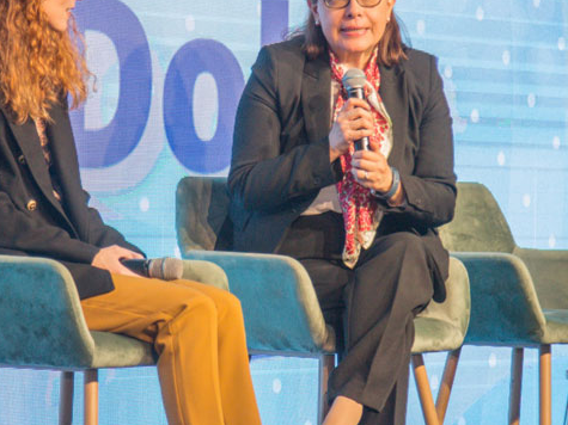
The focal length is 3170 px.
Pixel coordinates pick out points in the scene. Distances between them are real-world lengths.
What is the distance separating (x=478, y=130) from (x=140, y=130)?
1692mm

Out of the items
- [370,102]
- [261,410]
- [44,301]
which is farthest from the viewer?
[261,410]

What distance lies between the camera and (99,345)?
19.1 feet

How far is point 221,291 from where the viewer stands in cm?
607

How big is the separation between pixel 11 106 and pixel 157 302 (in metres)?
0.50

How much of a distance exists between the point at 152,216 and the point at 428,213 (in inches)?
46.9

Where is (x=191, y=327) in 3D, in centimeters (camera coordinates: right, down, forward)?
(-17, 21, 583)

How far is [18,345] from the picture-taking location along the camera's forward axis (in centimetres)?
592

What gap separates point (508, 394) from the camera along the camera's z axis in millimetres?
9284

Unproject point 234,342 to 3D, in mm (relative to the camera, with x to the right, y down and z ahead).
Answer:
(-92, 244, 5964)

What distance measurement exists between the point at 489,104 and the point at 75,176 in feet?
10.0

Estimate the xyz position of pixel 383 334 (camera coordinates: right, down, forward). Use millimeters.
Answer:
(198, 245, 6334)

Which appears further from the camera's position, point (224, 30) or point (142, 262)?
point (224, 30)

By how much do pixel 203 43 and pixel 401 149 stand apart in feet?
3.74

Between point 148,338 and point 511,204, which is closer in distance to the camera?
point 148,338

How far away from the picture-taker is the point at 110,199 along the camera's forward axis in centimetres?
766

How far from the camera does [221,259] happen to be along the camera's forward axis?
675 cm

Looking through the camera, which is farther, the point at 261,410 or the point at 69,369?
the point at 261,410

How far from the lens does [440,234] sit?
8.37 metres

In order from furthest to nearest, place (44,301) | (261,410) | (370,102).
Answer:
(261,410)
(370,102)
(44,301)

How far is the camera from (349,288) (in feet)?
21.5

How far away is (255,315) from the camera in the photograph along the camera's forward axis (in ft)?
22.1

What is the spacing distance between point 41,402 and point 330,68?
1.10 metres
